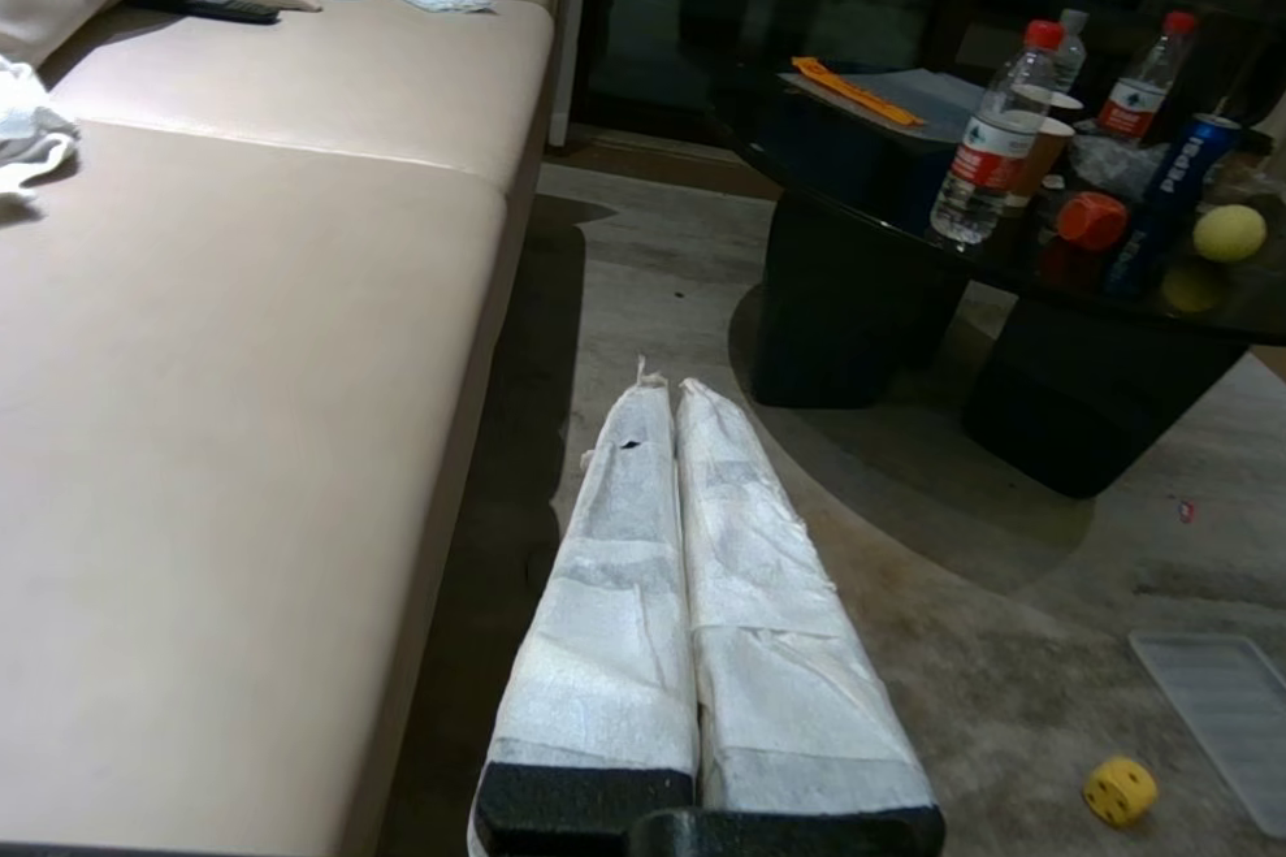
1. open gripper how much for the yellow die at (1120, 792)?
Roughly 7.3 cm.
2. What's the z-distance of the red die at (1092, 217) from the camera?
Roughly 92.3 cm.
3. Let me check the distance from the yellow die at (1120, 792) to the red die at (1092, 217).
Roughly 61.5 cm.
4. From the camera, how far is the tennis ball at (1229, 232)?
Roughly 95.4 cm.
